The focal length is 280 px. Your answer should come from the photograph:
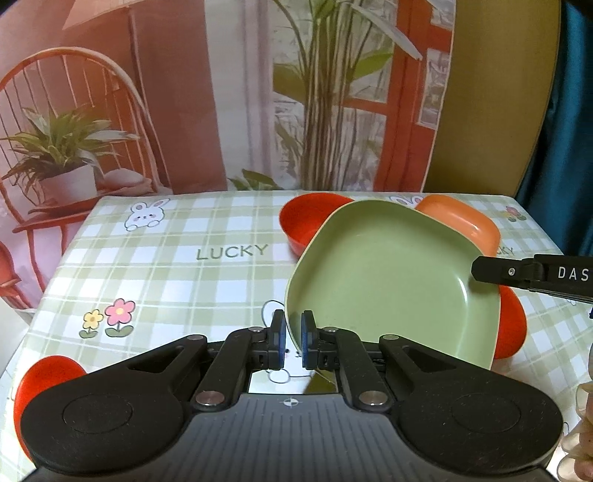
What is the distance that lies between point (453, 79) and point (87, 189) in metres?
0.698

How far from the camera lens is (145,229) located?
0.375 meters

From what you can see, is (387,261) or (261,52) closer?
(387,261)

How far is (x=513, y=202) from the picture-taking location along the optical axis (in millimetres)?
475

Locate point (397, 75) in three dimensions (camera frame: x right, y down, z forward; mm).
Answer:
(168, -272, 344)

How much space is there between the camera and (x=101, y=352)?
23.4cm

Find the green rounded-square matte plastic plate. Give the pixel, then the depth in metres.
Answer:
(393,281), 0.202 metres

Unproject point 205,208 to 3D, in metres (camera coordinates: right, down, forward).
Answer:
(-0.131, -0.066, 0.414)

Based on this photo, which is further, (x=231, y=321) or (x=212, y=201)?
(x=212, y=201)

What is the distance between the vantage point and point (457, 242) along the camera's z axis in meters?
0.200

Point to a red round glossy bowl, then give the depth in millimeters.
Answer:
(300, 222), 352 millimeters

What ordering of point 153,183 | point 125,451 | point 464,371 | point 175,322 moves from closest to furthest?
1. point 125,451
2. point 464,371
3. point 175,322
4. point 153,183

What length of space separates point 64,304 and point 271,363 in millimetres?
336

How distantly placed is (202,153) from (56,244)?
0.416m

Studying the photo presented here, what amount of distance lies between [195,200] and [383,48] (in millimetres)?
381

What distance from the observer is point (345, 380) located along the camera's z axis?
0.068 metres

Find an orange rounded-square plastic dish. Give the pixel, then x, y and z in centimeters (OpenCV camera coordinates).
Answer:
(467, 218), at (28.4, -5.1, 37.7)

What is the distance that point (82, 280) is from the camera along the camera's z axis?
0.300 metres

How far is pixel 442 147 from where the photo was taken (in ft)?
1.436

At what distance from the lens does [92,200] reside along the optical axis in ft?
1.484

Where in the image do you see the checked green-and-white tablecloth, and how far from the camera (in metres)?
(178,274), 0.315 metres
